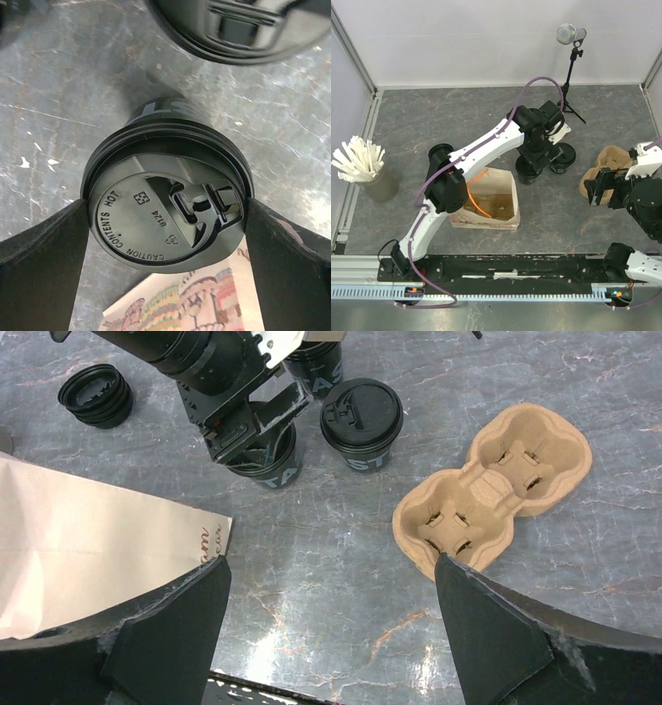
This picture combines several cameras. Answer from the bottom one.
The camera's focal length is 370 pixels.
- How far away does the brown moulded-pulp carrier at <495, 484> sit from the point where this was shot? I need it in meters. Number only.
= 0.369
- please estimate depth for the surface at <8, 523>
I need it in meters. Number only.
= 0.231
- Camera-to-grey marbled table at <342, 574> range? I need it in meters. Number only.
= 0.443
